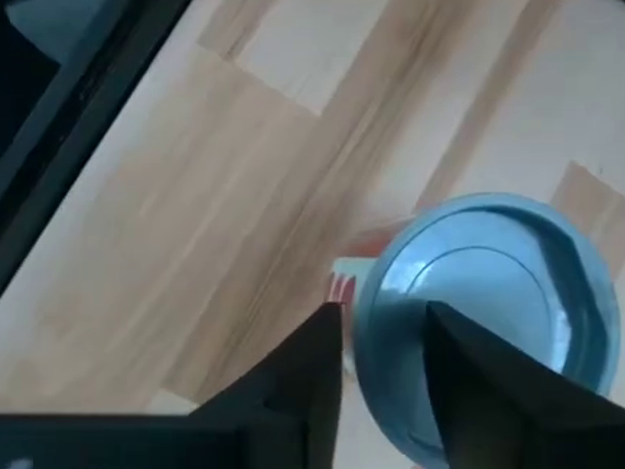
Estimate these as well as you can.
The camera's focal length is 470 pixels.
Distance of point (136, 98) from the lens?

about 5.7 inches

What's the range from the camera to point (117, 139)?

about 5.7 inches

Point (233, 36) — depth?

about 5.9 inches

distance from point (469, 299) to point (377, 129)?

about 2.7 inches

